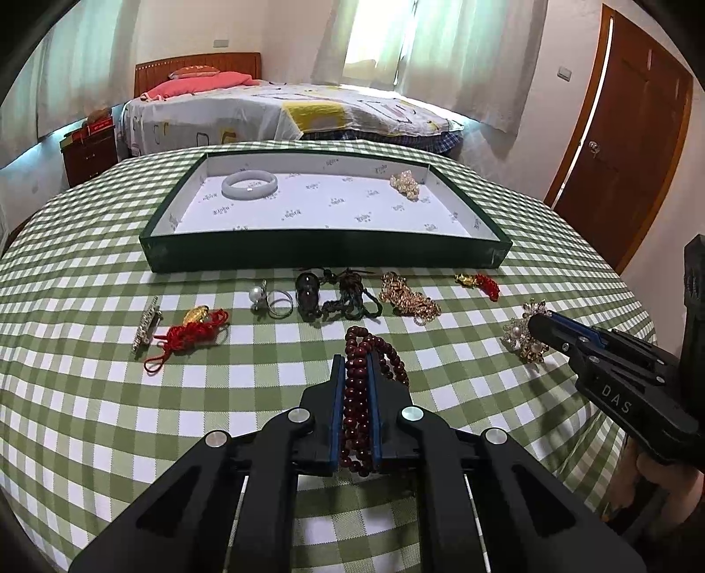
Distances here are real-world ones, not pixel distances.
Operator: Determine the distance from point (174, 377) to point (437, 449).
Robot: 14.0 cm
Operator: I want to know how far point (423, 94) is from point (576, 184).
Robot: 116.4 cm
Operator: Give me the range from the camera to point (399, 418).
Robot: 7.7 cm
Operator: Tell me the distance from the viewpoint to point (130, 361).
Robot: 12.0 cm
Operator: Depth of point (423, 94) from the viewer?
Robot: 139.5 cm
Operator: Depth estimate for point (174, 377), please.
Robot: 12.4 cm
